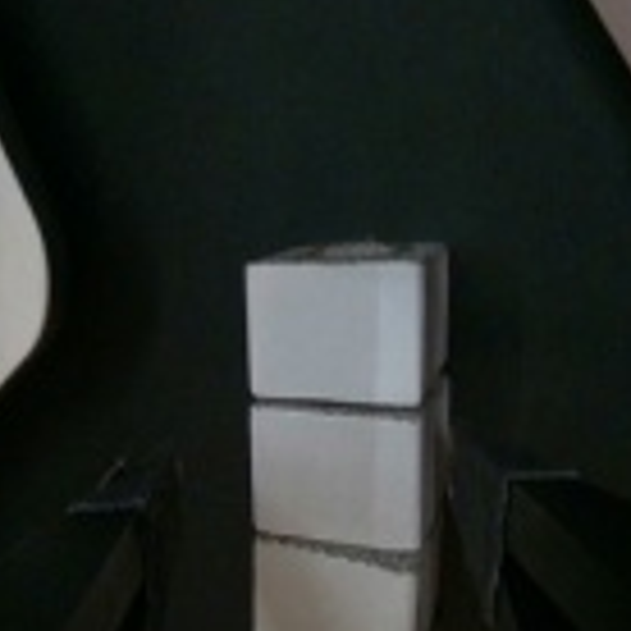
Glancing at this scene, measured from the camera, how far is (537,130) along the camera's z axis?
175 millimetres

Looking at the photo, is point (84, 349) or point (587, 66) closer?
point (587, 66)

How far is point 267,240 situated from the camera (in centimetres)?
20.2

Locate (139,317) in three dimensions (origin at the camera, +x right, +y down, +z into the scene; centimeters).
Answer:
(-5.4, 0.1, 21.8)

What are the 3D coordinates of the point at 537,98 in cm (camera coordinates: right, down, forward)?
(5.2, -3.8, 17.4)

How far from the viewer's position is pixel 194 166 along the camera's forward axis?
207 millimetres

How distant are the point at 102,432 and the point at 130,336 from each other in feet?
0.088

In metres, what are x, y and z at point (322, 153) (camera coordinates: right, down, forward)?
(0.002, -0.032, 0.194)

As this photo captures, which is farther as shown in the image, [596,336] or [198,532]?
[198,532]

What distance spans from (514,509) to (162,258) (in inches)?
5.13

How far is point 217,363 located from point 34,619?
0.129 meters

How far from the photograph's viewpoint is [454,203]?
0.601 ft

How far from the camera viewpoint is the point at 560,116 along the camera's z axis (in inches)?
6.81

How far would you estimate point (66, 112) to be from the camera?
0.728 feet

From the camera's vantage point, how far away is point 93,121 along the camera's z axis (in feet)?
0.715

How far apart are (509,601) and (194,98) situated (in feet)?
0.445

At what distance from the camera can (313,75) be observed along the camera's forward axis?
19.3 centimetres

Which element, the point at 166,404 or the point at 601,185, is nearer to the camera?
the point at 601,185

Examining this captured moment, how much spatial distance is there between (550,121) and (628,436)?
59 mm

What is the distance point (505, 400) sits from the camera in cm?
18.3

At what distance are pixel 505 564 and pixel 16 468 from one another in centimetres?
18.0
